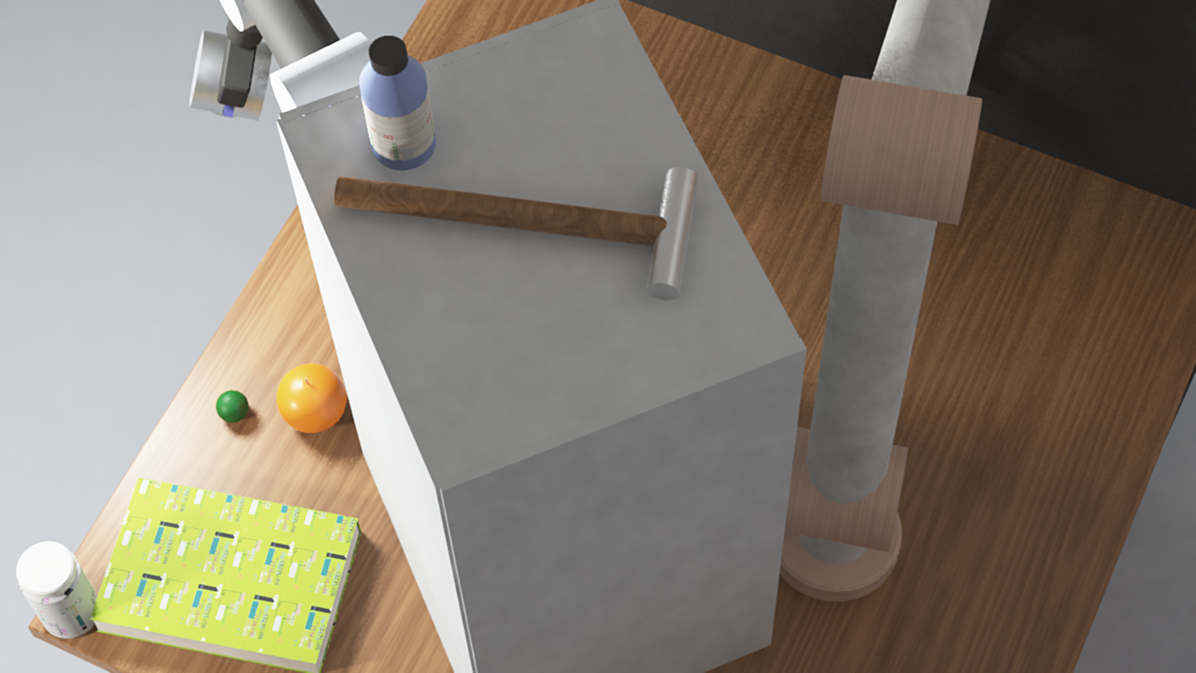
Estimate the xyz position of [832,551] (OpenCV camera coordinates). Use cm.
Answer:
(24.0, 22.0, 230.2)

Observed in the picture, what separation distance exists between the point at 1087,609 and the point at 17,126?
1938 mm

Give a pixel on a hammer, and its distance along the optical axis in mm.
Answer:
(549, 218), 1806 mm

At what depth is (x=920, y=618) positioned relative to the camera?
91.99 inches

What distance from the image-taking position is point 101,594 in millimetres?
2334

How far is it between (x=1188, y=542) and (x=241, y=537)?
142.0cm

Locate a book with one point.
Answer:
[227, 576]

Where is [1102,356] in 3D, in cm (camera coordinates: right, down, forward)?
(55.7, 2.2, 248.1)

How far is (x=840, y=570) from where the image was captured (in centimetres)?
232.7

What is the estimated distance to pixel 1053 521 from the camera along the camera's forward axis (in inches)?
93.96

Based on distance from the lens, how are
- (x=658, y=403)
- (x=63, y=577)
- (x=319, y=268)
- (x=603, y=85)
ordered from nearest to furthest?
(x=658, y=403) < (x=603, y=85) < (x=319, y=268) < (x=63, y=577)

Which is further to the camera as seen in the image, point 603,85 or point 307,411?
point 307,411

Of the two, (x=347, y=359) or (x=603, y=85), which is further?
(x=347, y=359)

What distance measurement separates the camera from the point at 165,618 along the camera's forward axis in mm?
2319

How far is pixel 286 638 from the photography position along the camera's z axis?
7.562ft

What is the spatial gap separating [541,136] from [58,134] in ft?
5.96

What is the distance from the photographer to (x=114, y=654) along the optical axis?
7.669 ft

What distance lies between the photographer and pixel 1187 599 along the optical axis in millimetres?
3081

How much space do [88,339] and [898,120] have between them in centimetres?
182.1
